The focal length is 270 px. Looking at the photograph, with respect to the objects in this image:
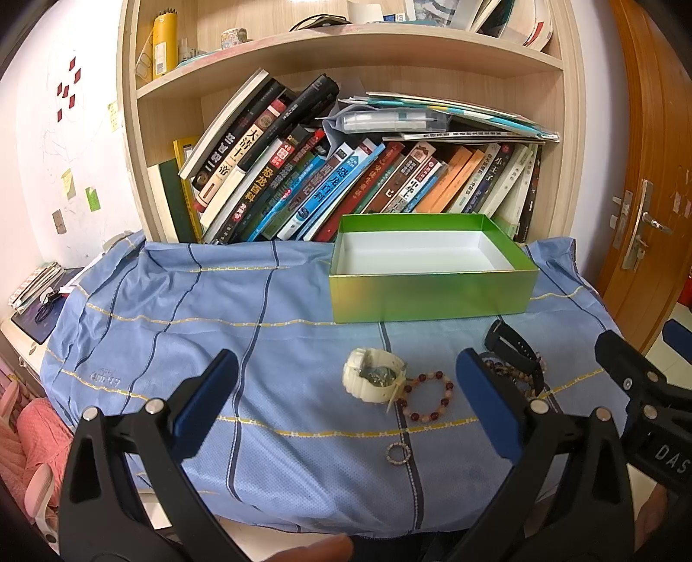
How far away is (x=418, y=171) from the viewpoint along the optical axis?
42.2 cm

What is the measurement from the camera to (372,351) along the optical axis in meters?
0.263

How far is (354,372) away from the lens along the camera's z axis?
0.757 ft

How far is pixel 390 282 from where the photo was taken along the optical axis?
30.0 centimetres

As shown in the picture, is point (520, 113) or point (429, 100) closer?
point (429, 100)

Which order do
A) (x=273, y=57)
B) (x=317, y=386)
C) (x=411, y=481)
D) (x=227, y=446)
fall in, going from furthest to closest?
(x=273, y=57) > (x=317, y=386) > (x=227, y=446) > (x=411, y=481)

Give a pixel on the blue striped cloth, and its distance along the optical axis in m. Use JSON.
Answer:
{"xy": [194, 311], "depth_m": 0.373}

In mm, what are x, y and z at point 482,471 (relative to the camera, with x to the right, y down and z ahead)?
(118, 170, 159)

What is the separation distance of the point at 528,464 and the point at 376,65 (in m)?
0.661

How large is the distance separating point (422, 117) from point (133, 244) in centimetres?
59.6

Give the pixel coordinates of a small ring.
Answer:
[398, 454]

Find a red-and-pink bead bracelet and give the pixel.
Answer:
(428, 400)

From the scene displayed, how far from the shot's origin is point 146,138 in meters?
0.347

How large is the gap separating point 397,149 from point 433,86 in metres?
0.264

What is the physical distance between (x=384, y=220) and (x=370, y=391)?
326 mm

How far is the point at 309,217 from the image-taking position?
492 mm

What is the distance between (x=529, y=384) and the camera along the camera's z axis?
0.221 m

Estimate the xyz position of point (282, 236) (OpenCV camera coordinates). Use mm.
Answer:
(-126, -75, 510)

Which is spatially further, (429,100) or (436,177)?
(436,177)

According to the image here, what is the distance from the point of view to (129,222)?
0.627 metres
